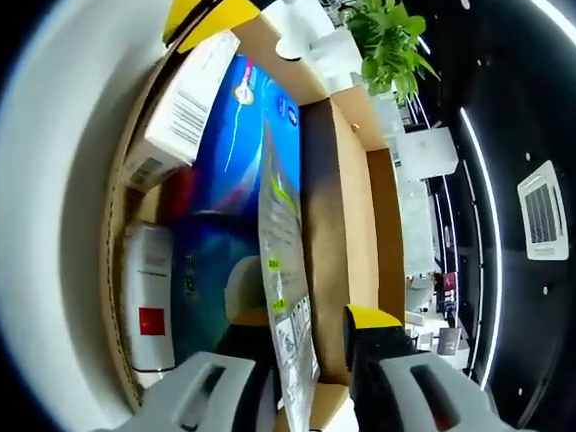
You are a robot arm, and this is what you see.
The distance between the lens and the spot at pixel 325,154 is 19 cm.
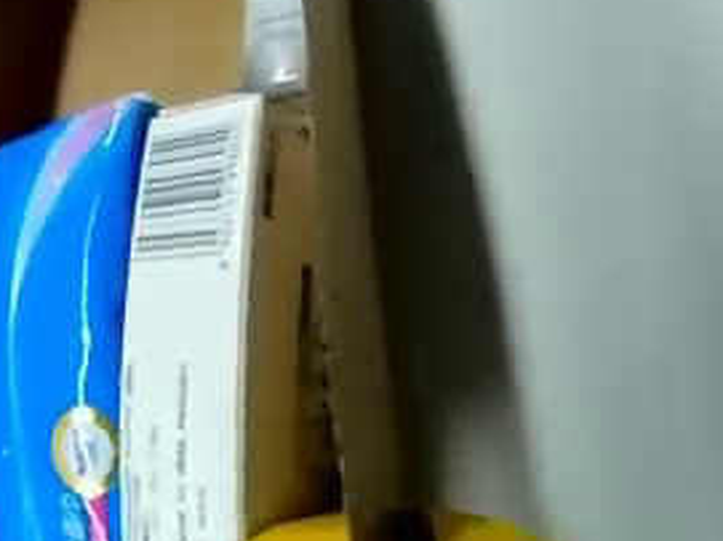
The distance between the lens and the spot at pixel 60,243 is 12 cm.
